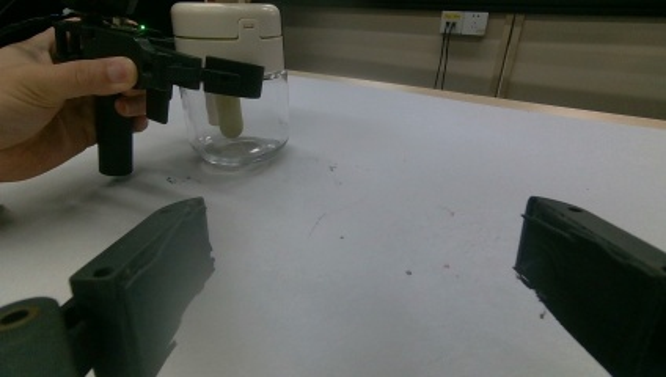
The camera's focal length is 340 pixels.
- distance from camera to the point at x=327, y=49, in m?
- 1.598 m.
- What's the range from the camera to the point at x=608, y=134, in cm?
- 31.9 cm.
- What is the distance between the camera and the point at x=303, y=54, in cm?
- 166.1 cm.
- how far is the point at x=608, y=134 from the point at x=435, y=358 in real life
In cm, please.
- 30.8 cm.
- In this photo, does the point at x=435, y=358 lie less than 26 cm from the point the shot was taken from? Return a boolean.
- True
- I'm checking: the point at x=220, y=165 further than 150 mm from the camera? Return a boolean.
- True
